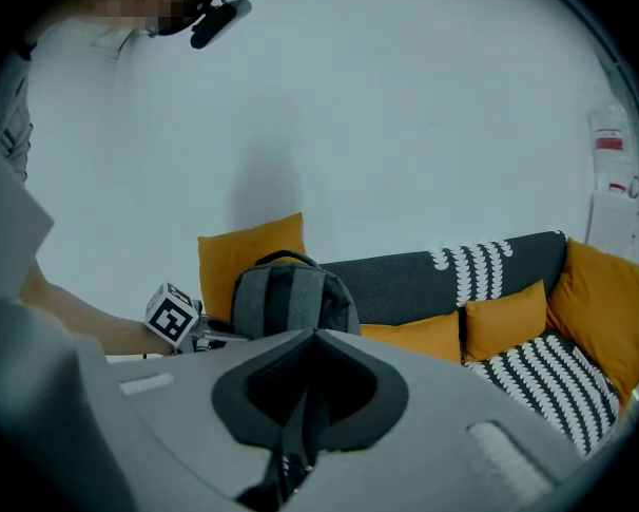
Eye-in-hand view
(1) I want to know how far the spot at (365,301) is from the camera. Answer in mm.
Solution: roughly 441 mm
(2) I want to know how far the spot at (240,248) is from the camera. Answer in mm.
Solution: roughly 434 mm
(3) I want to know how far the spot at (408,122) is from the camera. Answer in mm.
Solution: roughly 324 mm
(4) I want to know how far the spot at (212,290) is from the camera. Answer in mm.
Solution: roughly 450 mm
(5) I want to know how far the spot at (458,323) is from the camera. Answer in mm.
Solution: roughly 366 mm
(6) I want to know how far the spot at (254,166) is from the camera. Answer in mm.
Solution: roughly 447 mm
